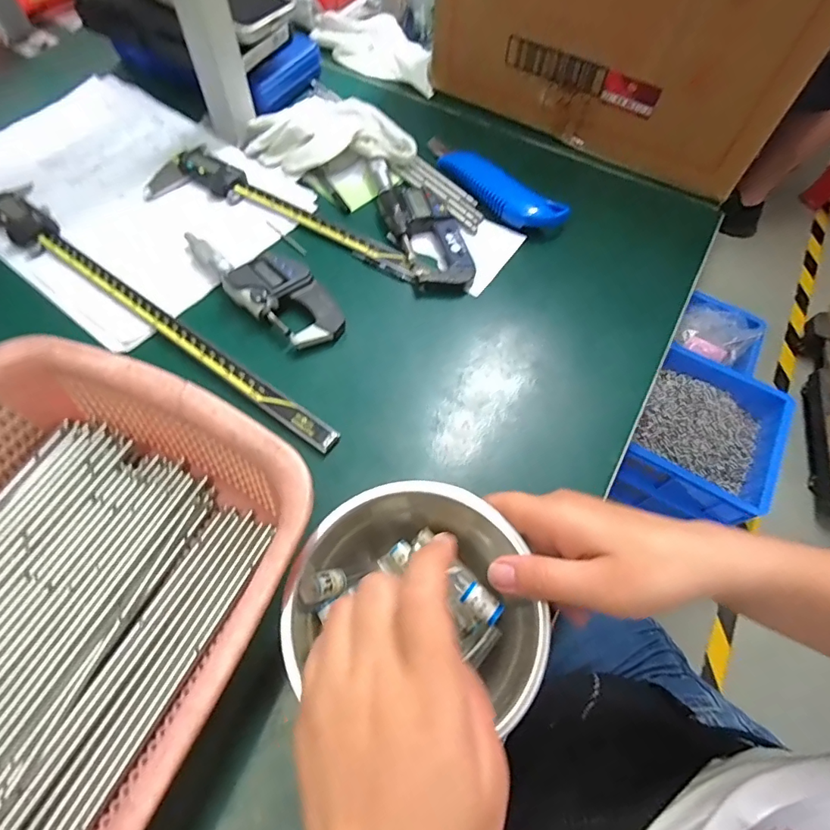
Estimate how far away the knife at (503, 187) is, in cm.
44.4
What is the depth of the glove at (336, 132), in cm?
44.5
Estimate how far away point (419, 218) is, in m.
0.408
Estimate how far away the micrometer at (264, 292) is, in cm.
38.3
